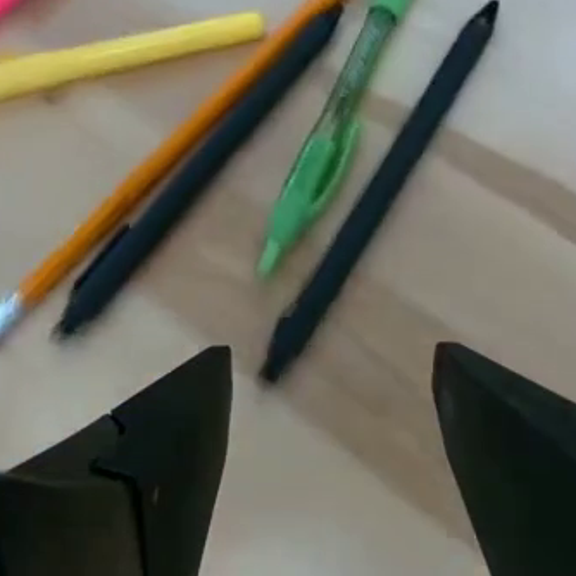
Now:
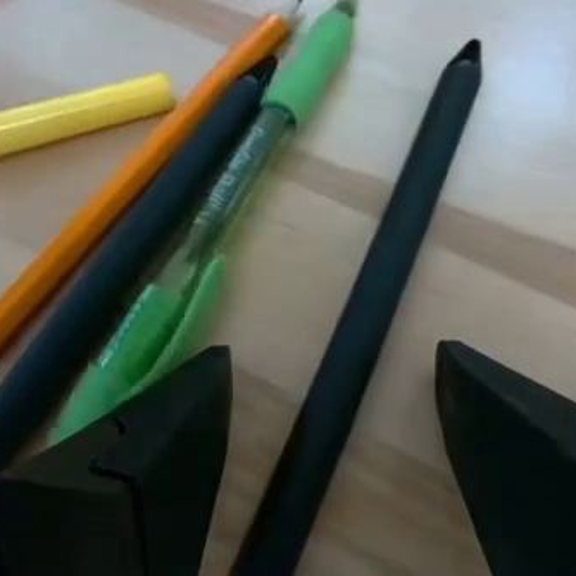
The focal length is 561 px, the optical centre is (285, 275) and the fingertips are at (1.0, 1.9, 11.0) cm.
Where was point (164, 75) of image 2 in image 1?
[259, 12]
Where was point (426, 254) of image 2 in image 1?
[431, 164]
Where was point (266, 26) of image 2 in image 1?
out of view
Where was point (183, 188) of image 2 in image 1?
[267, 99]
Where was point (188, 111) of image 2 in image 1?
[276, 41]
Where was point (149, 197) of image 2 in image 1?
[244, 103]
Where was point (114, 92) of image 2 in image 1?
[224, 22]
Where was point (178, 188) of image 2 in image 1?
[264, 99]
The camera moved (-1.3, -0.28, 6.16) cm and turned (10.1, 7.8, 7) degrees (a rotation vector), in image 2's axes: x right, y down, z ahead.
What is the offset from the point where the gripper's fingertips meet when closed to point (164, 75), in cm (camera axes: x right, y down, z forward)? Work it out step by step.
In image 1: (259, 12)
Lens distortion: small
Without the rotation = (259, 12) rotated by (-10.1, -7.8, -7) degrees = (161, 130)
Disparity in y = 130 − 75 = 55 px
Pixels from centre = 130 − 275 = -145 px
Depth = (focal length × move down − pixels from centre × move ahead) / disparity = (561 × (-0.28) − (-145) × 6.16) / 55 = (-157.08 − (-893.2)) / 55 = 736.12 / 55 = 13.4 cm
Right of the camera = (x − centre x) × depth / focal length = (164 − 285) × 13.4 / 561 = -2.9 cm
Down from the camera = (y − centre y) × depth / focal length = (75 − 275) × 13.4 / 561 = -4.8 cm
Offset = (right, down, depth) − fingertips = (-2.9, -4.8, 13.4) − (1.0, 1.9, 11.0) = (-3.9, -6.7, 2.4) cm
If I closed now, would that point be between the fingertips? no
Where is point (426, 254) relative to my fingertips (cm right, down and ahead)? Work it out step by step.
In image 1: (431, 164)
Lens distortion: small
Without the rotation = (431, 164) rotated by (-10.1, -7.8, -7) degrees = (342, 254)
Disparity in x = 342 − 426 = -84 px
Pixels from centre = 342 − 285 = 57 px
Depth = (focal length × move right − pixels from centre × move ahead) / disparity = (561 × (-1.3) − 57 × 6.16) / (-84) = (-729.3 − 351.12) / (-84) = -1080.42 / (-84) = 12.9 cm
Right of the camera = (x − centre x) × depth / focal length = (426 − 285) × 12.9 / 561 = 3.2 cm
Down from the camera = (y − centre y) × depth / focal length = (254 − 275) × 12.9 / 561 = -0.5 cm
Offset = (right, down, depth) − fingertips = (3.2, -0.5, 12.9) − (1.0, 1.9, 11.0) = (2.2, -2.4, 1.9) cm
If I closed now, would that point be between the fingertips? no
